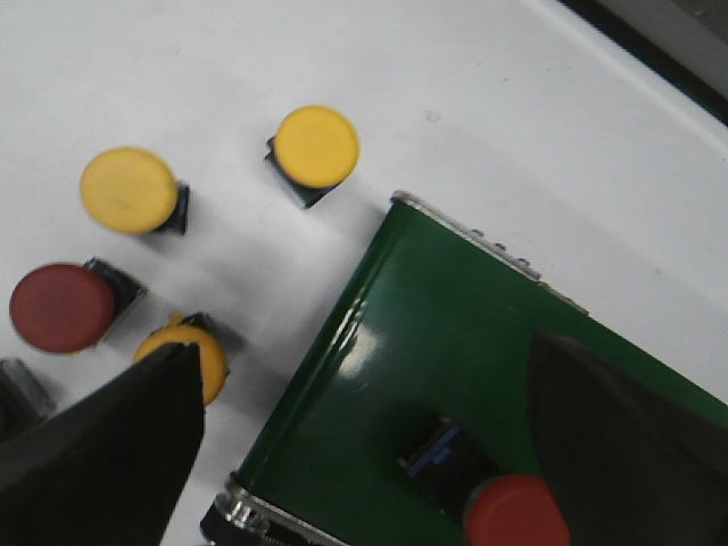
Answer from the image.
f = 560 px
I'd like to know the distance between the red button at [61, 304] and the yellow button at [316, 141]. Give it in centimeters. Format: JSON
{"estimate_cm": 13}
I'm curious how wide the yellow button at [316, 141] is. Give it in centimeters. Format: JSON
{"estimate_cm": 4}
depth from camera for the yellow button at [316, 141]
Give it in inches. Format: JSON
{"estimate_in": 10}
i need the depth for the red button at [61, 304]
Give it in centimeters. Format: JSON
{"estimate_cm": 23}
